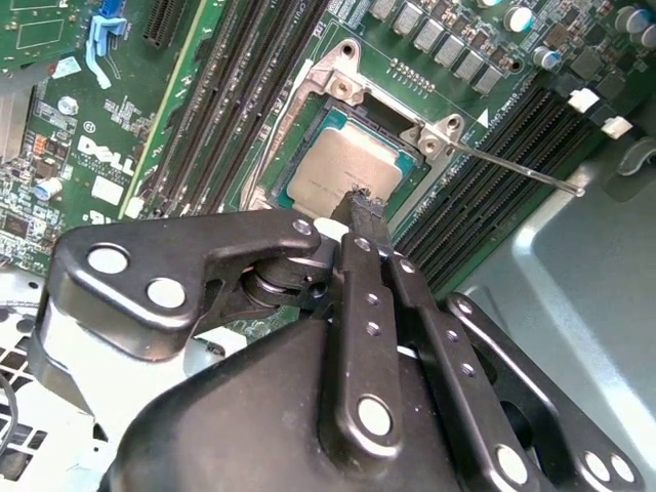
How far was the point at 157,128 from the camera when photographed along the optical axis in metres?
0.151

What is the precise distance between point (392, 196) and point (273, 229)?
10.6 centimetres

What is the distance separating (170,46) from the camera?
163 mm

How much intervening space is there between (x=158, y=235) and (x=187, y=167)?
0.115m

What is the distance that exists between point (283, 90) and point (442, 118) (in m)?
0.070

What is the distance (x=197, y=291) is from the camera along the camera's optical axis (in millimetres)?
73

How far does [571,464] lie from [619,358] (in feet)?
0.262

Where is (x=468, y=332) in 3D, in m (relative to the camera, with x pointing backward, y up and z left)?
(-0.112, -0.025, -0.039)

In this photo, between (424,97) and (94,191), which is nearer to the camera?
(424,97)

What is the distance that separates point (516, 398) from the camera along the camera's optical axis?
102 mm

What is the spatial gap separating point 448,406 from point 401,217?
5.32 inches

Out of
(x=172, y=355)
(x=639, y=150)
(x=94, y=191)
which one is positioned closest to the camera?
(x=172, y=355)

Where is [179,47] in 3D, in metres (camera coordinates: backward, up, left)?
(-0.163, 0.080, 0.060)

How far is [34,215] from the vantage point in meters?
0.207

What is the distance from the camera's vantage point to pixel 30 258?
0.727 feet

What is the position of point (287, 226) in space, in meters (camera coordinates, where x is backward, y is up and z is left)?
(-0.109, 0.005, 0.011)

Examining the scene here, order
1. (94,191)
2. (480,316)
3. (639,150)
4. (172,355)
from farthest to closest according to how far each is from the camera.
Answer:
(94,191), (639,150), (480,316), (172,355)

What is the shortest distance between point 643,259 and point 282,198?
5.87 inches

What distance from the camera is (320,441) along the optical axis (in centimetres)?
6.2

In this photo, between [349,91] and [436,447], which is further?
[349,91]

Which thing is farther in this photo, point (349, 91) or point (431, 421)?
point (349, 91)

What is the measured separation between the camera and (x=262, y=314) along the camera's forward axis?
11.0 cm

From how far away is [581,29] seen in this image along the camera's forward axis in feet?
0.520
